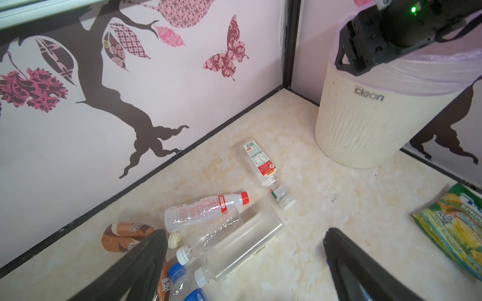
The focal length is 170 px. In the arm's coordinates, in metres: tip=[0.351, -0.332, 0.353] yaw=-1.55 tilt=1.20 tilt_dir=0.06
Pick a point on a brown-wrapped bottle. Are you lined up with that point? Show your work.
Brown-wrapped bottle: at (122, 234)
Spot straight below the gripper: (262, 288)
Gap right in the image ≈ -0.303 m
Gap up in the image ≈ 0.090 m
Image right, in the arm's axes = (cos(yaw), sin(yaw)) = (cos(-1.55), sin(-1.55)) = (0.021, -1.000)
Image up, in the arm's axes = (-sin(yaw), cos(yaw)) = (1.000, 0.021)
Move = gap right × image right + gap up × image up = -0.303 × (0.021, -1.000) + 0.090 × (1.000, 0.021) = (0.084, 0.305) m
New position = tip + move = (0.351, -0.332) + (0.084, 0.305) = (0.435, -0.027) m
Distance to move = √(0.084² + 0.305²) = 0.316 m
Lined up (within 0.02 m)? 0.316 ≥ 0.02, so no
